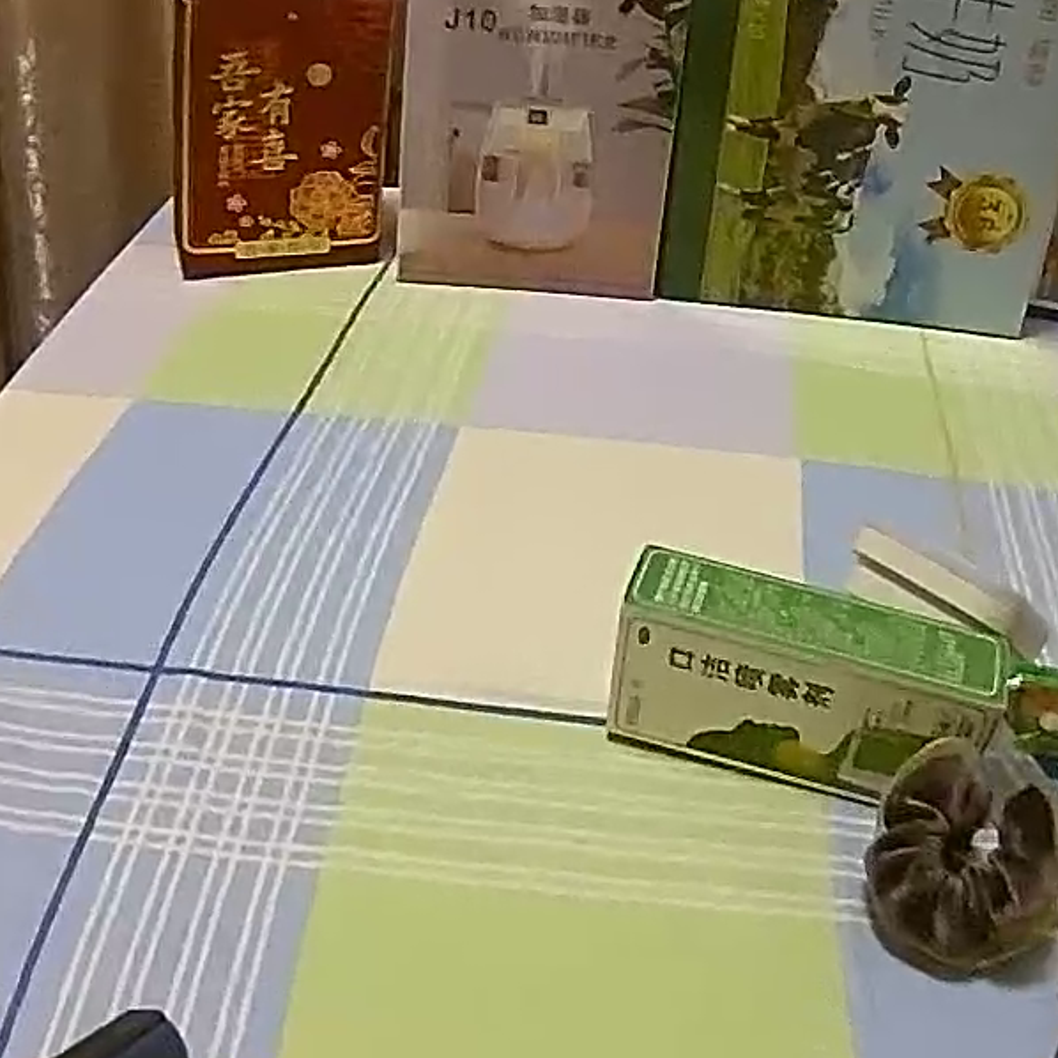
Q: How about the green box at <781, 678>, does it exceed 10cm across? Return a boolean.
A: False
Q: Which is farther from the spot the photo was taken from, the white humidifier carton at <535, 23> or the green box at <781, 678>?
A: Comparing the green box at <781, 678> and the white humidifier carton at <535, 23>, the more distant object is the white humidifier carton.
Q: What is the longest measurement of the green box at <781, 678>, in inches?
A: The object referred to as the green box at <781, 678> is roughly 4.4in long.
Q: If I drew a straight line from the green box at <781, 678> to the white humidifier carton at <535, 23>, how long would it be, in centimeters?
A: The 3D distance between the green box at <781, 678> and the white humidifier carton at <535, 23> comes to 37.0cm.
